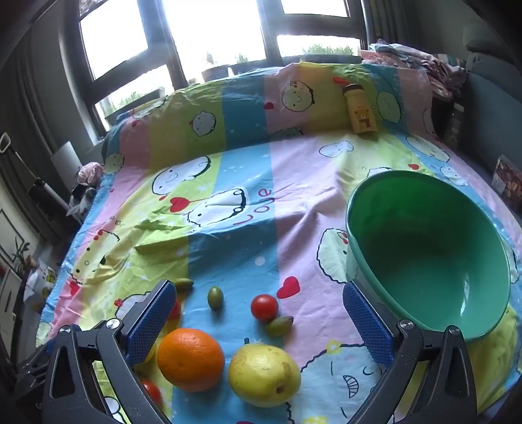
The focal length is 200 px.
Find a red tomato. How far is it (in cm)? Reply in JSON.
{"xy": [263, 307], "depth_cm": 18.1}
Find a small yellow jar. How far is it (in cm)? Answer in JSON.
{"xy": [359, 111], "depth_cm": 40.1}
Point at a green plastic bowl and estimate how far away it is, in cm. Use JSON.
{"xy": [426, 249], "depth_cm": 19.0}
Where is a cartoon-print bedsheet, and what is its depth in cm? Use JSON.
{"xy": [227, 186], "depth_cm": 37.0}
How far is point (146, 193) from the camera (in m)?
0.434
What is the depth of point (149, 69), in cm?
77.2
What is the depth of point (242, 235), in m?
0.250
